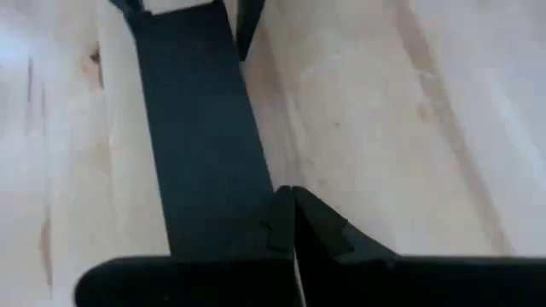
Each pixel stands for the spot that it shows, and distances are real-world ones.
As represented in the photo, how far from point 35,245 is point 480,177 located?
28.7cm

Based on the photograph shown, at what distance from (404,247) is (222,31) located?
163mm

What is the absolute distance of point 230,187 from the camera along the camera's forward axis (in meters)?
0.12

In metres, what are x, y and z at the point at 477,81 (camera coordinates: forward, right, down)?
(0.190, 0.142, -0.050)

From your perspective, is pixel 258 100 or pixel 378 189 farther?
pixel 258 100

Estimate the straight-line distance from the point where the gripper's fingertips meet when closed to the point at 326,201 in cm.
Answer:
7.0

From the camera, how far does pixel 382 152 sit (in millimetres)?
180

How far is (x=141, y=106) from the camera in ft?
0.65

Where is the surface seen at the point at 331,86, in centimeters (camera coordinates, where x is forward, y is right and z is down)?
(19.5, 4.2, -4.7)

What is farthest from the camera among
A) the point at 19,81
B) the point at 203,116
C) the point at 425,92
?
the point at 19,81

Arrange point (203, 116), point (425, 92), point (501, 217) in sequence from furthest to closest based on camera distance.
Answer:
1. point (425, 92)
2. point (501, 217)
3. point (203, 116)

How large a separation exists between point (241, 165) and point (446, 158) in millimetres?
136

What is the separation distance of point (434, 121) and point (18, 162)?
288mm

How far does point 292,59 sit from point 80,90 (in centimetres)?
15.9

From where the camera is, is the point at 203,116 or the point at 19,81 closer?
the point at 203,116

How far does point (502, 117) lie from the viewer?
18.2 cm

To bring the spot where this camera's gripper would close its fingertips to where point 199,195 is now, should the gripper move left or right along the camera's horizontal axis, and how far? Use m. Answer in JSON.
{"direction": "left", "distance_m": 0.042}

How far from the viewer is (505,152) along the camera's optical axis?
0.18m

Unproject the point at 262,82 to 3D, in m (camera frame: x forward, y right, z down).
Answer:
(0.198, -0.006, -0.051)

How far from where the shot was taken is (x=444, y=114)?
0.606 feet

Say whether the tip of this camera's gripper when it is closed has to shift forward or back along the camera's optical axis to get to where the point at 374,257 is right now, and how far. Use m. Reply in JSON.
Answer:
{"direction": "back", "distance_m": 0.052}

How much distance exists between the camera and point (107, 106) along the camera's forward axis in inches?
7.89

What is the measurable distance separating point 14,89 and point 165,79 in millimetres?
158

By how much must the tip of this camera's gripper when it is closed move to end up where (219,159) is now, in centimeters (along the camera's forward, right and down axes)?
(1.7, -3.4, -1.6)

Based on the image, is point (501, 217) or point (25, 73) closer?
point (501, 217)

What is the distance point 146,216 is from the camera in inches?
6.99

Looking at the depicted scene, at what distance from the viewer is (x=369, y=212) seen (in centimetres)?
17.1
